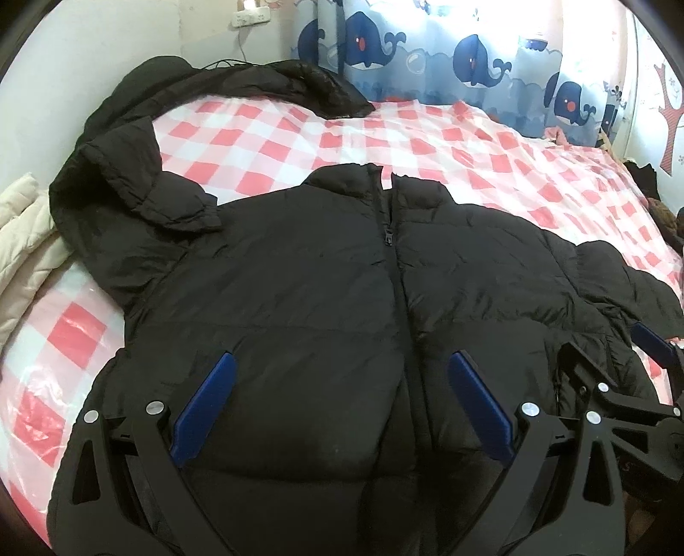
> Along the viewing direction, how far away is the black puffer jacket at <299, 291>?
I'd estimate 9.0 inches.
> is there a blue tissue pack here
no
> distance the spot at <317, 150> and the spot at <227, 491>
It comes to 23.4 inches.
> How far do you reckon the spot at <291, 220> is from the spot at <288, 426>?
Looks like 9.8 inches.
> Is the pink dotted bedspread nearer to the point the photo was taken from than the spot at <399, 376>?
I don't see a pink dotted bedspread.
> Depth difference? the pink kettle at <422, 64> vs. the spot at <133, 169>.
The camera can't see the pink kettle from here.
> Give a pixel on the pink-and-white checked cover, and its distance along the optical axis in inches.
<385, 137>, 22.5 inches
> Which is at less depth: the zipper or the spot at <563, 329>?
The spot at <563, 329> is in front.
